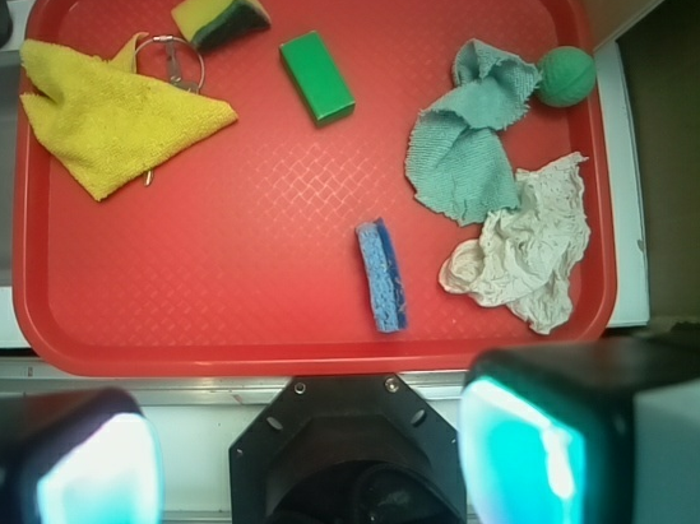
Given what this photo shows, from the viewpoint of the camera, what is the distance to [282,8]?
30.2 centimetres

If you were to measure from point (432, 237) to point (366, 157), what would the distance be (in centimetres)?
7.4

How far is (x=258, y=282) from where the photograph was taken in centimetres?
28.6

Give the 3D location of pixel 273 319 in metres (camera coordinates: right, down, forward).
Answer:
(-0.052, 0.039, 0.285)

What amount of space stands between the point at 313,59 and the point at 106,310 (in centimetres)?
22.6

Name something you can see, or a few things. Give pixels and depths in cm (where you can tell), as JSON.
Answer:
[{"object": "metal ring", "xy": [175, 58]}, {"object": "tray", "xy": [208, 311], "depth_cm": 28.0}, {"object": "green block", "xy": [318, 77], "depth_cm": 29.0}]

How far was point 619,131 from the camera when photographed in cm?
32.8

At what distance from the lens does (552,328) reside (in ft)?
0.98

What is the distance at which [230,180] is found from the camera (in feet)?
0.95

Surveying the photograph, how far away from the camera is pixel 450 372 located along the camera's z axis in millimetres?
291

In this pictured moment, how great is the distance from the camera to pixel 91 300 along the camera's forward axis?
0.27 metres

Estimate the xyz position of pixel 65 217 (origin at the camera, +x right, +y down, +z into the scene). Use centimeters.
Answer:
(-19.9, -3.2, 27.5)

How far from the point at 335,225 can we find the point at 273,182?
0.174 feet

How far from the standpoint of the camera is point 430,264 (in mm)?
300

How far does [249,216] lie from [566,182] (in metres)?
0.23
